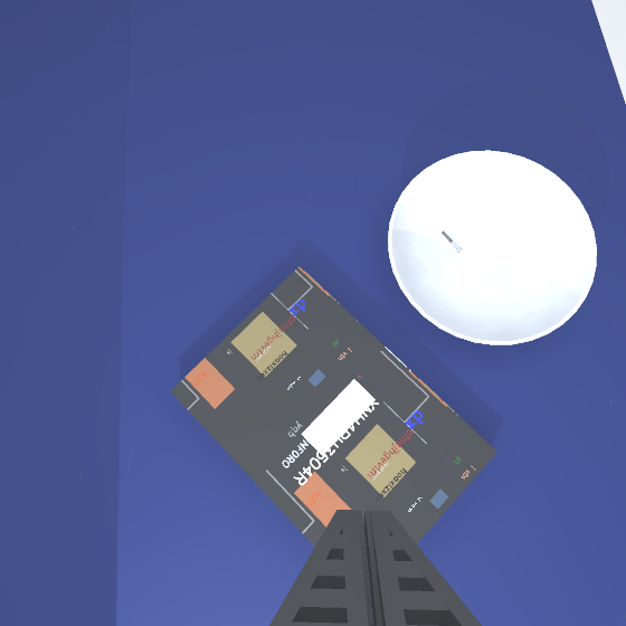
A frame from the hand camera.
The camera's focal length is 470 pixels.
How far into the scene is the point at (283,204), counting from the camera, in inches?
17.5
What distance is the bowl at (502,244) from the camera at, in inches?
16.8
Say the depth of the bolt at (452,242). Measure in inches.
16.6
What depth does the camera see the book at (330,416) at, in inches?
15.1
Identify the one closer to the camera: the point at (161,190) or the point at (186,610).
point at (186,610)
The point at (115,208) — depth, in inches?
17.7
